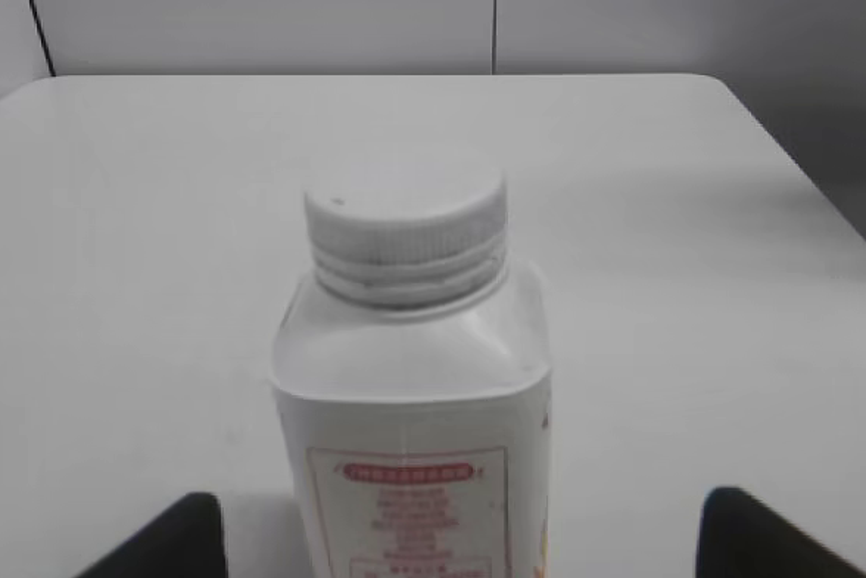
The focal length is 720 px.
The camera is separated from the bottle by 5.3 inches.
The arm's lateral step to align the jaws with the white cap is 0.4 inches left.
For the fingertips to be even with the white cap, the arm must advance 1.1 inches.
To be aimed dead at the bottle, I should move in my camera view up.
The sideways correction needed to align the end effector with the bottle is 0.4 inches left.
